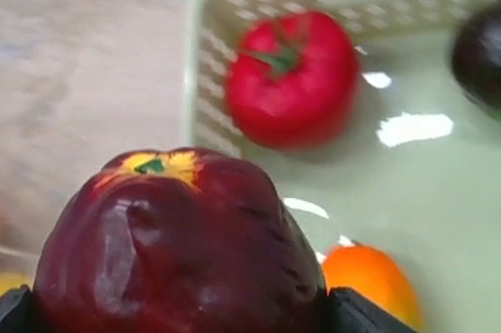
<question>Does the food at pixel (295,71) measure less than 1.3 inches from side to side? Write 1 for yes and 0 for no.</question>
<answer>0</answer>
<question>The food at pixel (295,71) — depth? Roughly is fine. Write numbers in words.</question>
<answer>fourteen inches</answer>
